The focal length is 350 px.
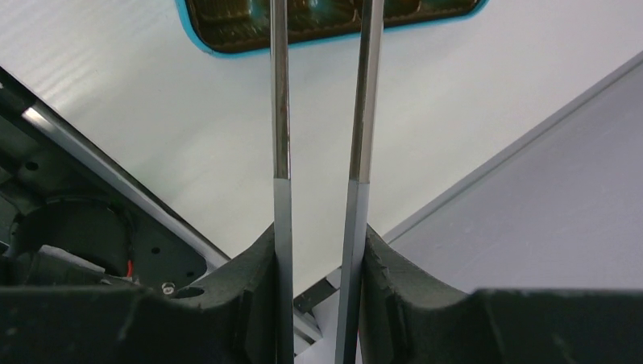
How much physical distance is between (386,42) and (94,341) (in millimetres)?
272

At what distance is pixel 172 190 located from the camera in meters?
0.263

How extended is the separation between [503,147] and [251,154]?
0.282 m

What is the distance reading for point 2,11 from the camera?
6.98 inches

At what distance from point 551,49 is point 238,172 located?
32.0 centimetres

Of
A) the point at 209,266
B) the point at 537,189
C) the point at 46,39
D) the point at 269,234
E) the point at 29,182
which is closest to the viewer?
the point at 269,234

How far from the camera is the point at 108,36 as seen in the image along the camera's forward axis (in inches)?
7.82

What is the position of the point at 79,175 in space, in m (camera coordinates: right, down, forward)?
(-0.157, -0.004, 0.226)

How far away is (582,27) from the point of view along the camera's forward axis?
33.6 centimetres

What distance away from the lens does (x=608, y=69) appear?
1.269 ft

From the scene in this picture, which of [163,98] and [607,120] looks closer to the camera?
[163,98]

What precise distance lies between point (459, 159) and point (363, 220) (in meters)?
0.301

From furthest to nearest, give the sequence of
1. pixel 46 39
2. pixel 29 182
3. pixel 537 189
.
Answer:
pixel 537 189, pixel 29 182, pixel 46 39

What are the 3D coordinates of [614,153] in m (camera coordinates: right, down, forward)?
(0.360, -0.035, 0.422)

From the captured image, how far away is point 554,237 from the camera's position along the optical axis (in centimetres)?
39.1

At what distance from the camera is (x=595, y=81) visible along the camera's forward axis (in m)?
0.389

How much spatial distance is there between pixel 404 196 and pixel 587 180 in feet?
0.787

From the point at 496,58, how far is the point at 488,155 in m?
0.111

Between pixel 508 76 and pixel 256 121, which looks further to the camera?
pixel 508 76

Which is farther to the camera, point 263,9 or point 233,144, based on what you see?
point 233,144

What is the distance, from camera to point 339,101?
0.277 metres

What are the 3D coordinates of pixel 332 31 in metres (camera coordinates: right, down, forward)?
(0.006, -0.084, 0.193)

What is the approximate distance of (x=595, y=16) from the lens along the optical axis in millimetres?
336
